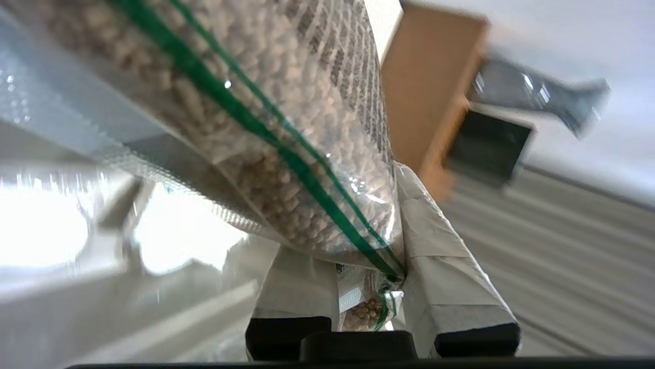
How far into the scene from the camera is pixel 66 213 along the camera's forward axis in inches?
16.72

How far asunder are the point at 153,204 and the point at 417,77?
0.475 meters

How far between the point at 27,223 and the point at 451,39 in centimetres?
65.1

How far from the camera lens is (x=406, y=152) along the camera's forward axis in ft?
1.913

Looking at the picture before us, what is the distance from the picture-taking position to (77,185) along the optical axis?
1.409 feet

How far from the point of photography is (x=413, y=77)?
0.577 metres

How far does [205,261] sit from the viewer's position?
621mm

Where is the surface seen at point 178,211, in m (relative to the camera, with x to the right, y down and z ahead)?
(-0.244, 0.036, 0.534)

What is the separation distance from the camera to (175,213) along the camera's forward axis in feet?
1.739

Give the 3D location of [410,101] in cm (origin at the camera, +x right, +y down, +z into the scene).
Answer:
(13.9, -15.2, 58.0)

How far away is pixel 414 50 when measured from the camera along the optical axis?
575 mm

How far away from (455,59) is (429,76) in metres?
0.049

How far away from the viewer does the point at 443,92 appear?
1.832ft

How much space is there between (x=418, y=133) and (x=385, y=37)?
18.3cm

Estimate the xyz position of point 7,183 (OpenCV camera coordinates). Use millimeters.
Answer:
(-352, -7, 358)

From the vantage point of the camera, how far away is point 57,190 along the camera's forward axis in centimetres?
40.7
